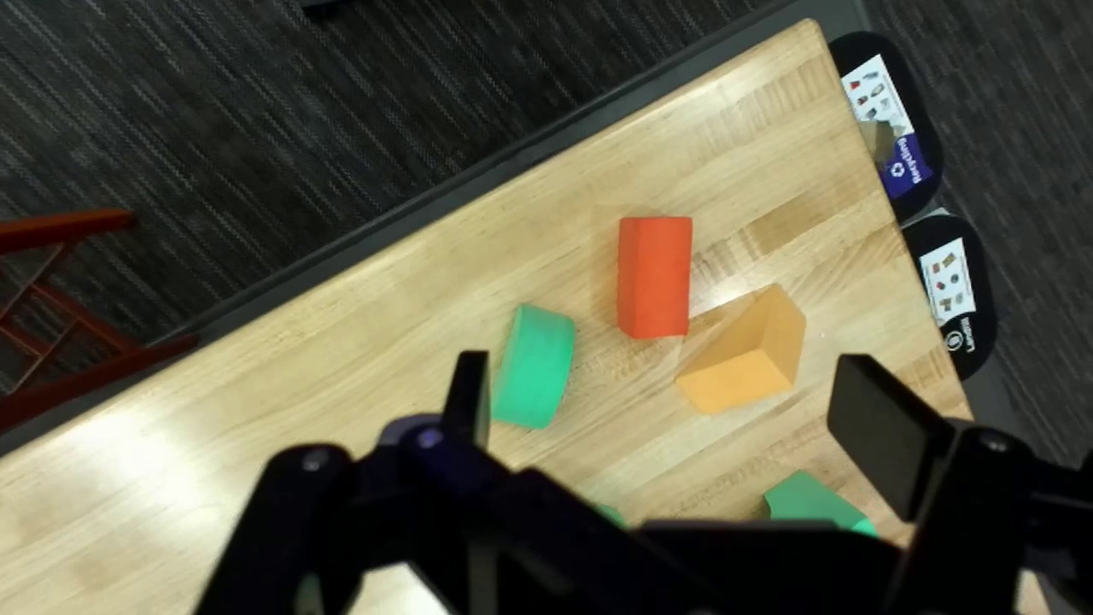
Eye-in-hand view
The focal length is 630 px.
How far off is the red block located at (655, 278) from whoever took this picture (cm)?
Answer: 38.6
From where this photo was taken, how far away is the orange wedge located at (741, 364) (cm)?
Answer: 40.6
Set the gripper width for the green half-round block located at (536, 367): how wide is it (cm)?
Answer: 4.3
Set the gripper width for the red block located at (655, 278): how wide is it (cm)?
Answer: 4.7
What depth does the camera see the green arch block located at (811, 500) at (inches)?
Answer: 17.3
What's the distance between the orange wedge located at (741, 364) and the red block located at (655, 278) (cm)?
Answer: 8.3
